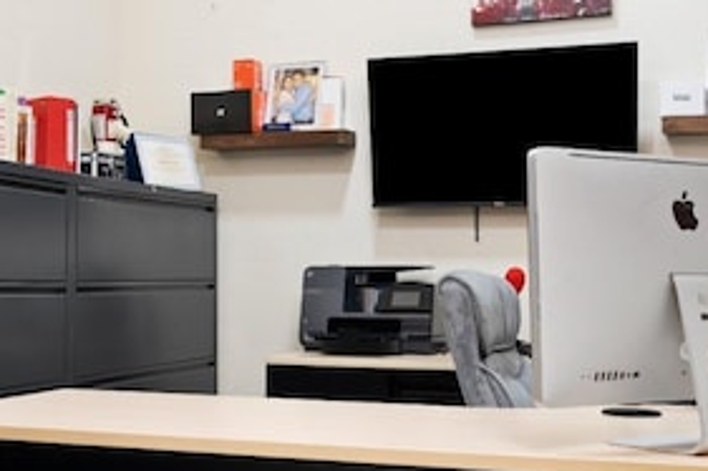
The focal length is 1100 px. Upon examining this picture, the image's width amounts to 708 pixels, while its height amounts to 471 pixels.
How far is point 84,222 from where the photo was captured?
12.2ft

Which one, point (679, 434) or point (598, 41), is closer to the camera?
point (679, 434)

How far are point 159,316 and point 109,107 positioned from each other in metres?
0.89

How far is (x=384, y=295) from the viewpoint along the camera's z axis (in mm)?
4353

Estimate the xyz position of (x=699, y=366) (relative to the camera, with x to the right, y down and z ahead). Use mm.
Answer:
(517, 199, 1688)

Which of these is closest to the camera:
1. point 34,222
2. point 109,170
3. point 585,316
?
point 585,316

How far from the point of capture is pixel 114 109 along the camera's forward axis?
4437 mm

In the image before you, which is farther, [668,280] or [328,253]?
[328,253]

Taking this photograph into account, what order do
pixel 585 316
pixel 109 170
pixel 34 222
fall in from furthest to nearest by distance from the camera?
pixel 109 170, pixel 34 222, pixel 585 316

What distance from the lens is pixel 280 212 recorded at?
4689 millimetres

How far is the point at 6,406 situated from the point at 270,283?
2.60 meters

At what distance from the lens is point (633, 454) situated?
1.63 meters

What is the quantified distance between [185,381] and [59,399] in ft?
6.99

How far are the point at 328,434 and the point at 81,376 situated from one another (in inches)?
82.4

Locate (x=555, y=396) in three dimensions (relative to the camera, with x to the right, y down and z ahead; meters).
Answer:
(0.30, 0.24, 1.67)

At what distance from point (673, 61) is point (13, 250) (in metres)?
2.52

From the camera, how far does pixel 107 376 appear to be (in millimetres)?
3838

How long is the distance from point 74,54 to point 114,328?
53.0 inches

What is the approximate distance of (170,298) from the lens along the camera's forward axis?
430 centimetres

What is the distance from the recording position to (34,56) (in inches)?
171

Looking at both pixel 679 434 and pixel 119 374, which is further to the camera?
pixel 119 374

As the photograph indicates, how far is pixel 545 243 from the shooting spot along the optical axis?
5.48ft

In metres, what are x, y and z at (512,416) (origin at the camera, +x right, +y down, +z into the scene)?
(0.30, 0.34, 2.09)
